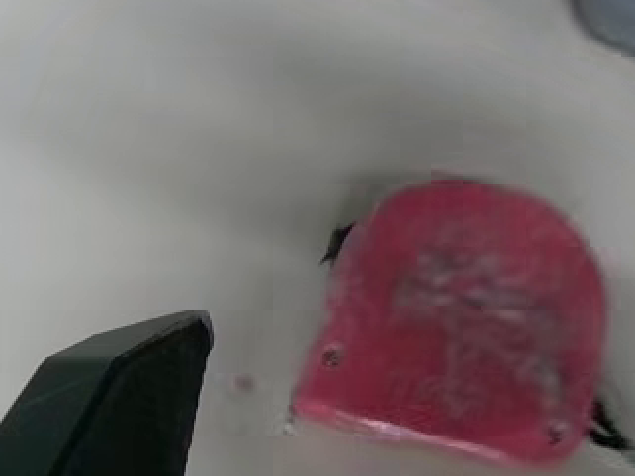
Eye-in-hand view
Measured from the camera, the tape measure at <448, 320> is 6 inches away.
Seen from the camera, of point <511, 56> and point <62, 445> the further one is point <511, 56>.
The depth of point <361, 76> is 7 inches.
